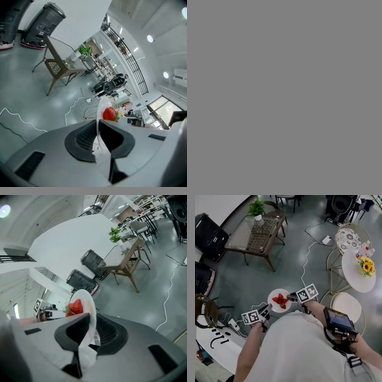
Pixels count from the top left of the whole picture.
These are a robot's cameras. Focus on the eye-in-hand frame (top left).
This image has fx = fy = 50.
Prompt: Looking at this photo, what's the depth of the strawberry @ [110, 114], in m?
Response: Approximately 0.13m

Prompt: Estimate the true distance between point [75, 62] and the strawberry @ [110, 114]. Answer in m.
Response: Approximately 0.87m

Prompt: Report the depth value at point [102, 123]. Answer in m.
Response: Approximately 0.09m

